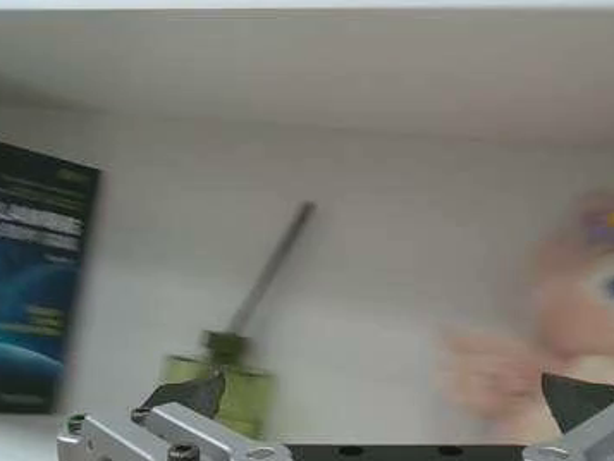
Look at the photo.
Depth to point (179, 332), please. Tell me briefly.
8.2 cm or so.

depth from camera for point (121, 353)
Tell me briefly.
Depth: 8.5 cm.

Point (133, 215) and point (231, 136): distance? Tell me briefly.
They're about 1.7 cm apart.

